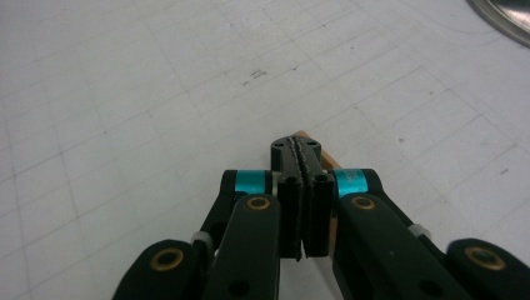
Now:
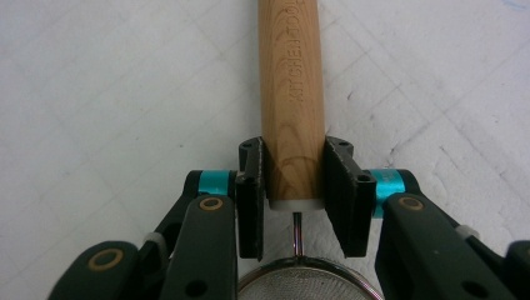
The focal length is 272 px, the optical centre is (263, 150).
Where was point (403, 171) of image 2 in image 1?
on the gripper
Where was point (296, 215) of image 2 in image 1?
moved
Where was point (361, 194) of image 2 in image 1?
on the gripper
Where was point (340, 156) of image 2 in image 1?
on the gripper
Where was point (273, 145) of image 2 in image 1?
moved
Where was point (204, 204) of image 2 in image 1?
on the gripper
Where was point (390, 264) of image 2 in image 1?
on the gripper
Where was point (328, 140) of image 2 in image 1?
on the gripper
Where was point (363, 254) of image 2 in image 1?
on the gripper
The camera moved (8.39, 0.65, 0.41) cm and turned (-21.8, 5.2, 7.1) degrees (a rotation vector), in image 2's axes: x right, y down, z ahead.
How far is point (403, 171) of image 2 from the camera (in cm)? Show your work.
In image 1: it moves with the camera, so can't triangulate
Estimated depth ≈ 7.9 cm
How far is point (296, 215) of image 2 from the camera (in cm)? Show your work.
In image 1: it moved, so can't triangulate
Estimated depth ≈ 8.6 cm
